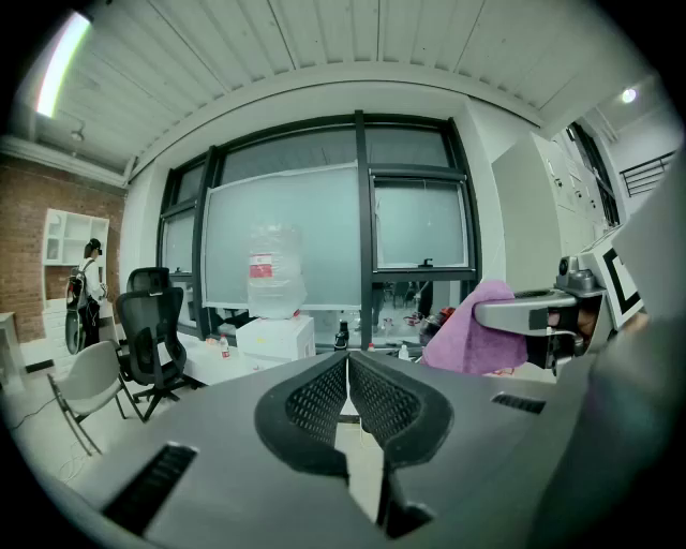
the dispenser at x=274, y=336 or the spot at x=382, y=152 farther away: The spot at x=382, y=152.
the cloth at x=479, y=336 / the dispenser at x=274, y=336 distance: 25.5 inches.
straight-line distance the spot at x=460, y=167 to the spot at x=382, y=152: 28.3 inches.
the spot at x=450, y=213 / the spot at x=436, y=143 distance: 30.5 inches.
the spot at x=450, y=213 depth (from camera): 45.1 inches.
